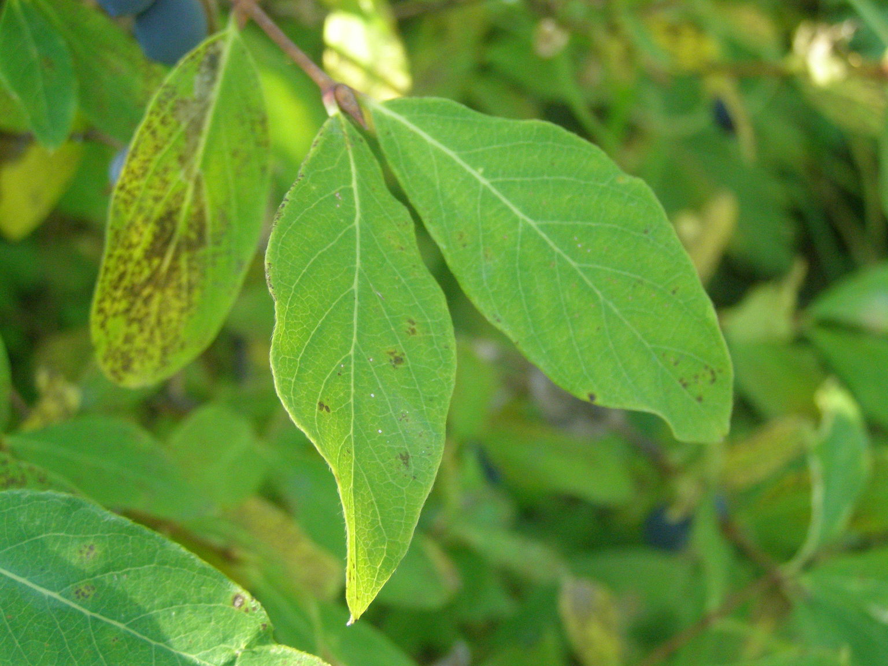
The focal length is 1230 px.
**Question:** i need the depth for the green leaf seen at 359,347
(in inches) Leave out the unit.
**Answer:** 5.5

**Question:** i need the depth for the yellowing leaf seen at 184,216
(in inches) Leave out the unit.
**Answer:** 6.7

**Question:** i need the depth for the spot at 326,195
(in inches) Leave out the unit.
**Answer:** 5.7

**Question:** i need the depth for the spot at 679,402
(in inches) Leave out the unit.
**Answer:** 6.1

